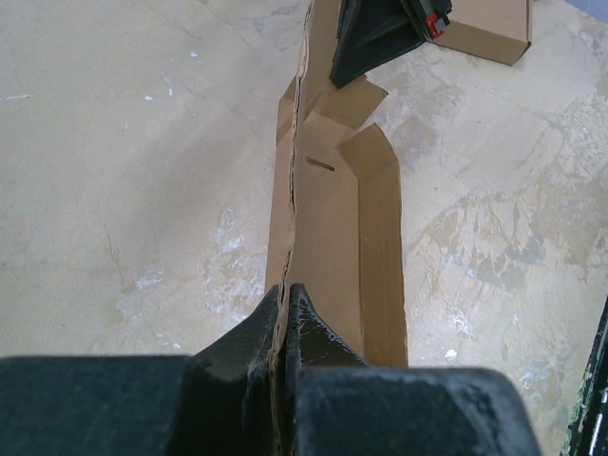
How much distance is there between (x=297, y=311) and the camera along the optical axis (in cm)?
11.2

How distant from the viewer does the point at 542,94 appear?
435 mm

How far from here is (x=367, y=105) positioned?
34.3 cm

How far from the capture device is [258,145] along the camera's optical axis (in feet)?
1.165

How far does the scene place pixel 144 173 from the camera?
329mm

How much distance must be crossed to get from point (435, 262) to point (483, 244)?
5.4 centimetres

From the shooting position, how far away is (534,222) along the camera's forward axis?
36.5cm

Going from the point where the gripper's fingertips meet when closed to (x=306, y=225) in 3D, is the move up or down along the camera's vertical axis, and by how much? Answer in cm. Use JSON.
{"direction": "up", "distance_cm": 2.9}

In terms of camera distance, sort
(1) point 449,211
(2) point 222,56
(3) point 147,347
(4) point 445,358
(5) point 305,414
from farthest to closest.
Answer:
(2) point 222,56 → (1) point 449,211 → (4) point 445,358 → (3) point 147,347 → (5) point 305,414

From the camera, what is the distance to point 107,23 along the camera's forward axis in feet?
1.269

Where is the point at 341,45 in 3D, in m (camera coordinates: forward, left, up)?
(0.289, -0.026, 0.147)

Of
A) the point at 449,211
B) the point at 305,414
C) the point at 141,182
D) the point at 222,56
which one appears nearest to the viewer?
the point at 305,414

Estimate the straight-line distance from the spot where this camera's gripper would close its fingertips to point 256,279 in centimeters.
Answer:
16.3

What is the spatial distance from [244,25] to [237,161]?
17.8cm

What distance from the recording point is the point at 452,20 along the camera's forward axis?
1.353 ft

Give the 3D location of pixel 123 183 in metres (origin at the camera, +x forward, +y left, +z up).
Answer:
(0.322, 0.163, 0.042)

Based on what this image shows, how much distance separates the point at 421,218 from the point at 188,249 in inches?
8.37

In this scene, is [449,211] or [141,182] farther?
[449,211]

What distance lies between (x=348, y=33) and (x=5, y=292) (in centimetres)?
32.7

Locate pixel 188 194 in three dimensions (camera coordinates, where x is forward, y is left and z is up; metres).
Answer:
(0.327, 0.107, 0.033)

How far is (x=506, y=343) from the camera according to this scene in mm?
315

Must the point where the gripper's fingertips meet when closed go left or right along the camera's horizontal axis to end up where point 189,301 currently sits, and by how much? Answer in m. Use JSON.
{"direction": "left", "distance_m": 0.087}

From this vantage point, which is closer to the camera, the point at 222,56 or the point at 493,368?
the point at 493,368

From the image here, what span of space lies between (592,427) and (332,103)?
0.348 meters

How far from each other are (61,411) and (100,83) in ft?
1.341

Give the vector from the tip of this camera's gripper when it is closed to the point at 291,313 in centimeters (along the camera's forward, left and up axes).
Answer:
(-3.9, -0.3, 0.0)

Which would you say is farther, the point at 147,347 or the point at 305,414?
the point at 147,347
